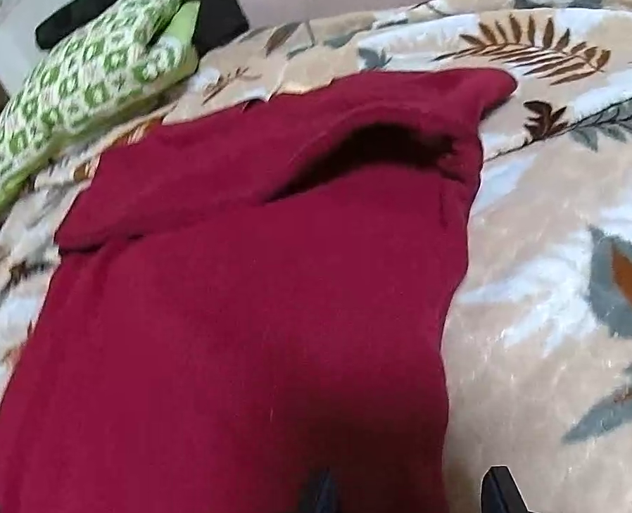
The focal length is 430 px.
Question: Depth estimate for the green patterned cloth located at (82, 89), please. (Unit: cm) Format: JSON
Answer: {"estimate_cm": 56.2}

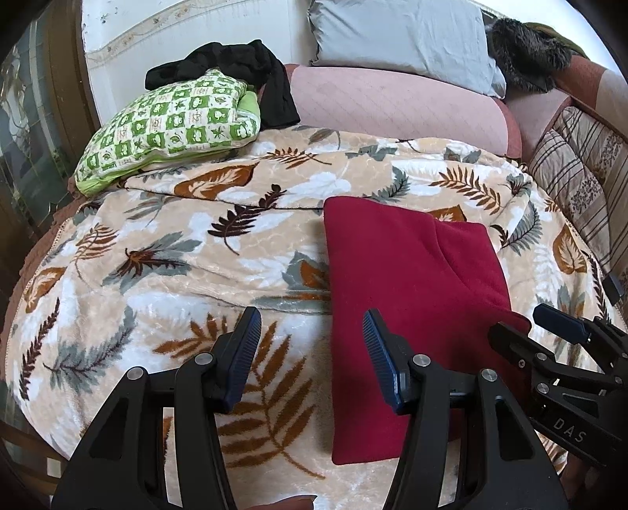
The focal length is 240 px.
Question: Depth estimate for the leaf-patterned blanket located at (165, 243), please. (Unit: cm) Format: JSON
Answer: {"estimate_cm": 31.2}

